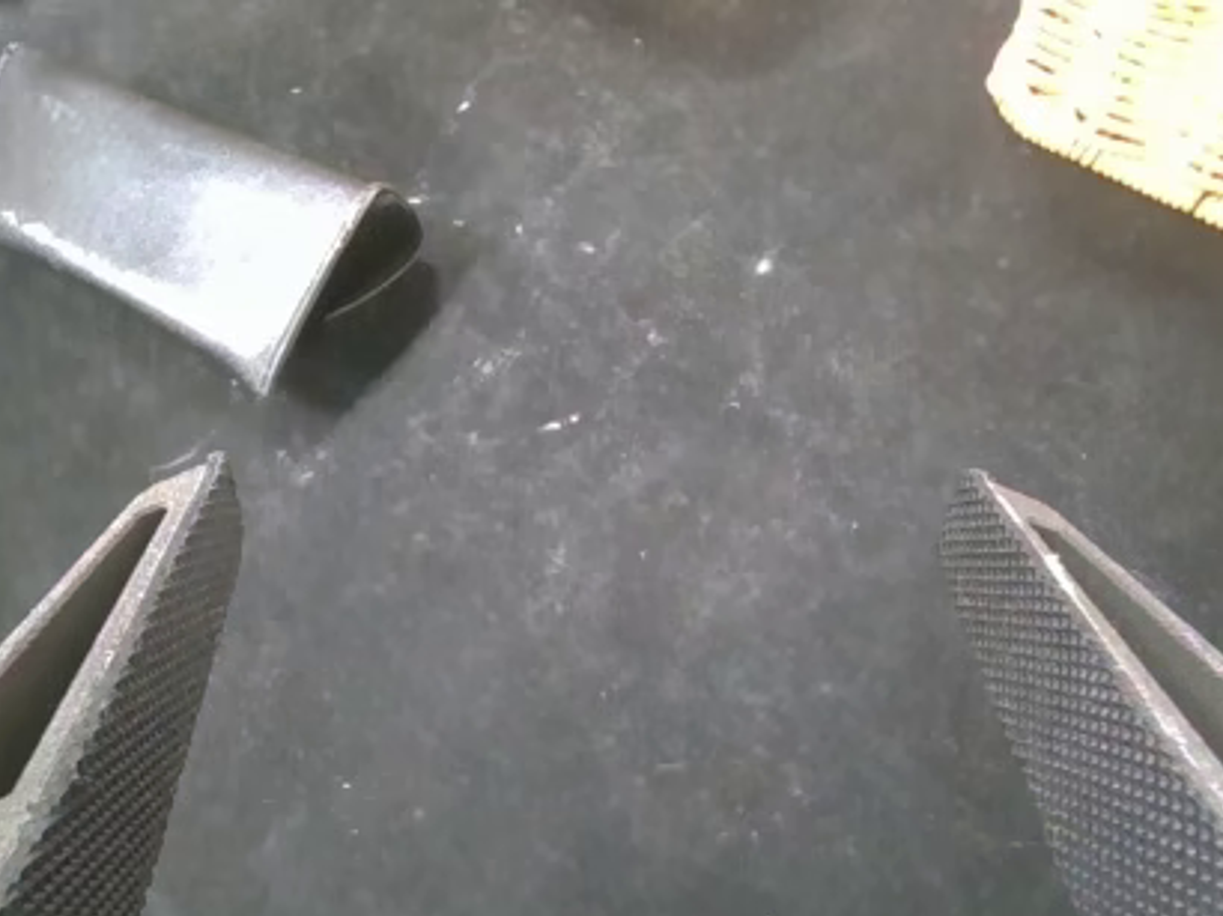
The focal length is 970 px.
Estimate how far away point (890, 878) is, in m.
0.213
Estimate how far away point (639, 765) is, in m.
0.236
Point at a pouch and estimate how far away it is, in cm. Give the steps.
Pixel: (183, 219)
Edge pixels: (148, 310), (218, 129)
Size in the image = sqrt((218 - 148)^2 + (310 - 129)^2) = 194 px
Physical size ≈ 6.1 cm
Depth = focal length * physical size / size in the image = 970 * 6.1 / 194 = 30.5 cm
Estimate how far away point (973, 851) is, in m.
0.210
